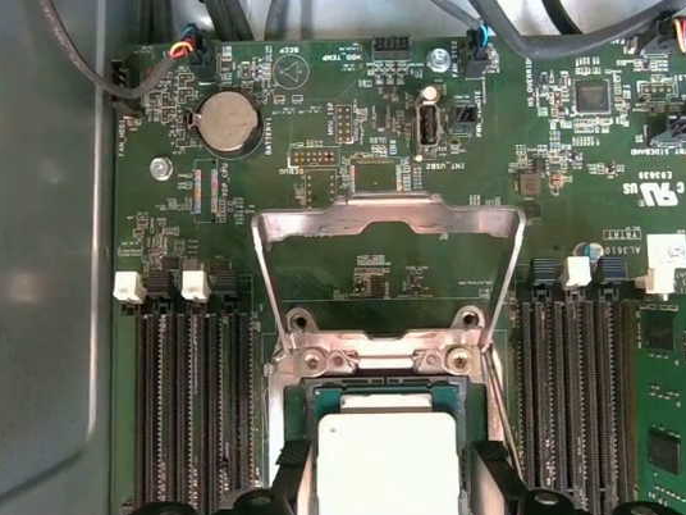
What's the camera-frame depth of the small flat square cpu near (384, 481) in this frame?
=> Approximately 0.153m.
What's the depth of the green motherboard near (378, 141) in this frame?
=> Approximately 0.171m.
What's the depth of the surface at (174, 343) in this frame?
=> Approximately 0.166m.
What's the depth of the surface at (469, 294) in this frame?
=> Approximately 0.165m.
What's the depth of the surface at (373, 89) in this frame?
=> Approximately 0.172m.
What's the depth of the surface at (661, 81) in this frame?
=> Approximately 0.167m.
